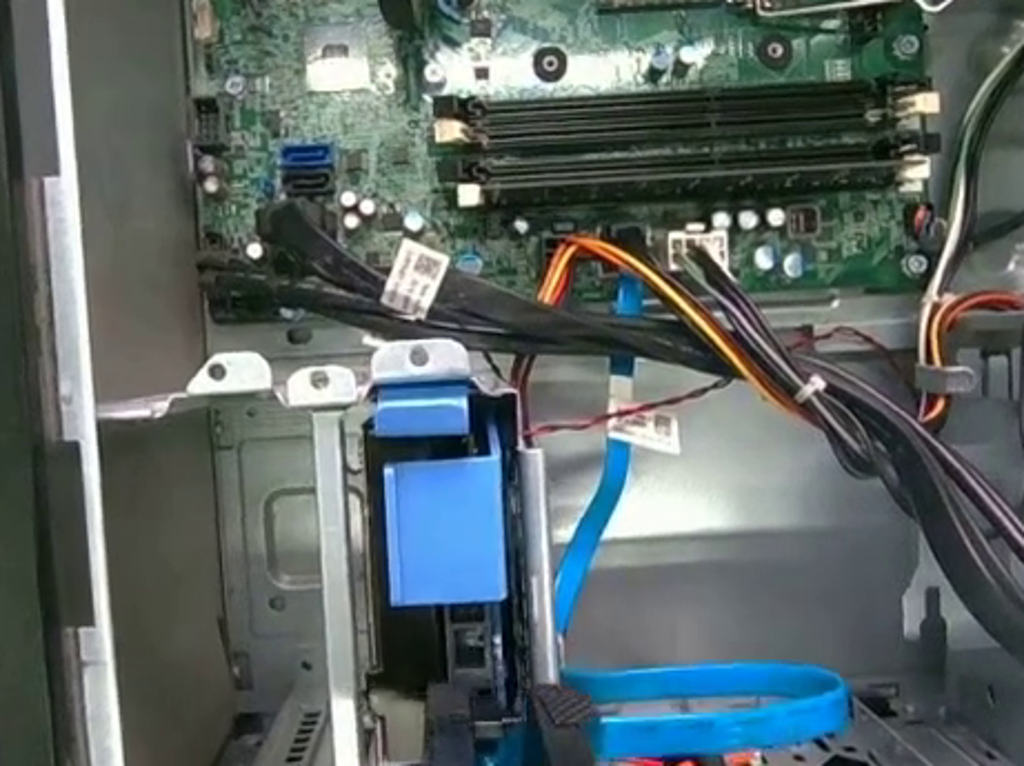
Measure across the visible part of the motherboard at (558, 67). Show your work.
Real size ≈ 24.6 cm
Edge pixels: (189, 67), (925, 67)
Size in pixels = 925 − 189 = 736 px
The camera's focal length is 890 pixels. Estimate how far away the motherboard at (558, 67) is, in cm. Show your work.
Distance = focal length × real size / size in pixels = 890 × 24.6 / 736 = 29.7 cm
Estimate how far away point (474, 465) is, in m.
0.159
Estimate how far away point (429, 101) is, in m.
0.295
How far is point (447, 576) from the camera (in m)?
0.159
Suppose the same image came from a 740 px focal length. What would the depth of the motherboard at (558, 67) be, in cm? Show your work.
Distance = focal length × real size / size in pixels = 740 × 24.6 / 736 = 24.7 cm
